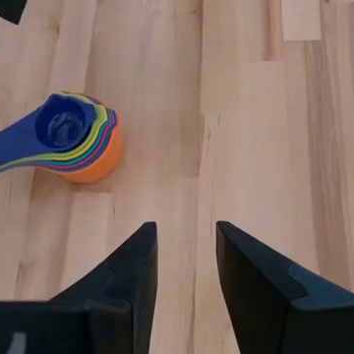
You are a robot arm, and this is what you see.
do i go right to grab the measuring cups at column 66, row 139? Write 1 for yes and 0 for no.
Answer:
0
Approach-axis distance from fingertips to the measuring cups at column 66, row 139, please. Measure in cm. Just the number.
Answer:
19.5
